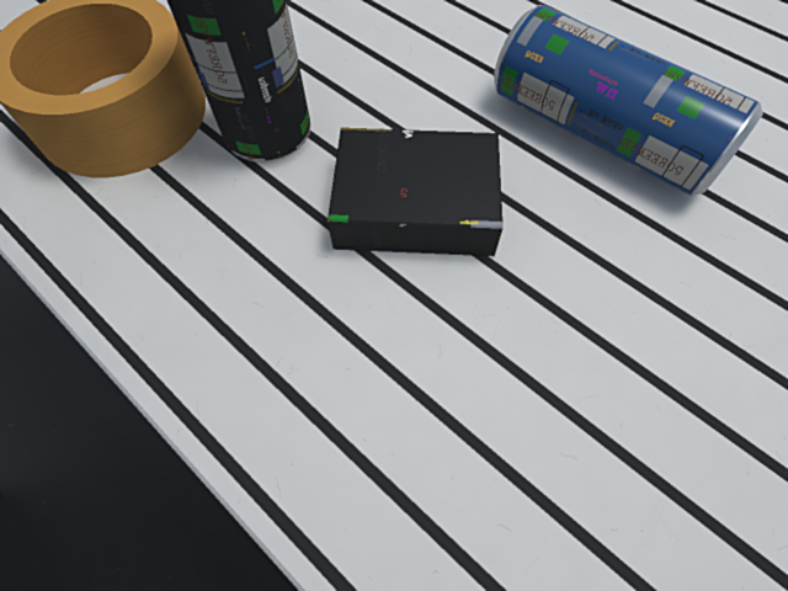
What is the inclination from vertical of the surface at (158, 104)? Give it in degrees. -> 0
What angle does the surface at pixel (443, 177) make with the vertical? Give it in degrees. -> 90
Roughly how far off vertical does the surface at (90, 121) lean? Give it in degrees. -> 0
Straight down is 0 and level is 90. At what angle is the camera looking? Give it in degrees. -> 28
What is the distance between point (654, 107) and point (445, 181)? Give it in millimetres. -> 112
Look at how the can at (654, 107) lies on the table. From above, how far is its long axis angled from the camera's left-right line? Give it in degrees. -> 39
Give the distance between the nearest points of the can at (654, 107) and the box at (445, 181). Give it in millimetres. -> 36
